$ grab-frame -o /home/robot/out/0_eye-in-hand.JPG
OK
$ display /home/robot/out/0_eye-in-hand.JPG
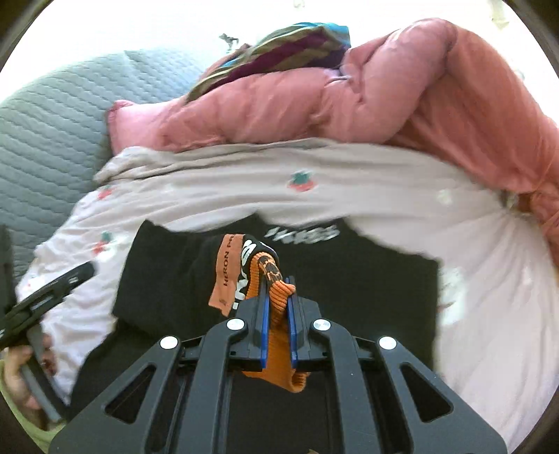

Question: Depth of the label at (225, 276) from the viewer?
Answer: 16.3 cm

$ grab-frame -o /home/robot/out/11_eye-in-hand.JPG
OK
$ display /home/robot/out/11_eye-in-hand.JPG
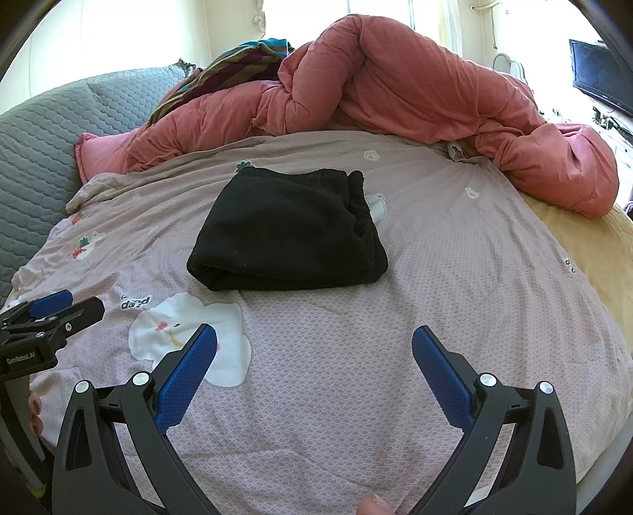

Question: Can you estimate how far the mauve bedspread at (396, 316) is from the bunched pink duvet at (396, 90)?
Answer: 52.7 cm

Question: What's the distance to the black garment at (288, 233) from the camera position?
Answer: 23.9 cm

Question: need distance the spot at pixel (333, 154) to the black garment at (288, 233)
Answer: 35.4 cm

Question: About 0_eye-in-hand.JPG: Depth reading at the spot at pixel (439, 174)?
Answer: 35.0 cm

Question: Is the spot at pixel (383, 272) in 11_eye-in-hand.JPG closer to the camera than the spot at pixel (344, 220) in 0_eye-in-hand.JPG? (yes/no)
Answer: yes

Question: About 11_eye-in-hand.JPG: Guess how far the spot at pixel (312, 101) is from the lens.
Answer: 49.6 cm

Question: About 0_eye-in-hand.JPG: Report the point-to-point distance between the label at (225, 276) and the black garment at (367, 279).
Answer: 16.4 cm

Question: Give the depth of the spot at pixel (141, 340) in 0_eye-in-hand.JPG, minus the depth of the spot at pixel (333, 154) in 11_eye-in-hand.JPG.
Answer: -32.3 cm

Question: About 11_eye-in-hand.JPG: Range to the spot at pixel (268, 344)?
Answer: 18.6 cm

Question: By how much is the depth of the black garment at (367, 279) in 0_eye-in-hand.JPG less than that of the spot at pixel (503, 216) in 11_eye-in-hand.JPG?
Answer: 6.4 cm

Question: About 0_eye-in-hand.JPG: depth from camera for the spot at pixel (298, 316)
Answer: 8.3 cm

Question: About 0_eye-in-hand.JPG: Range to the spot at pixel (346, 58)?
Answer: 37.2 cm

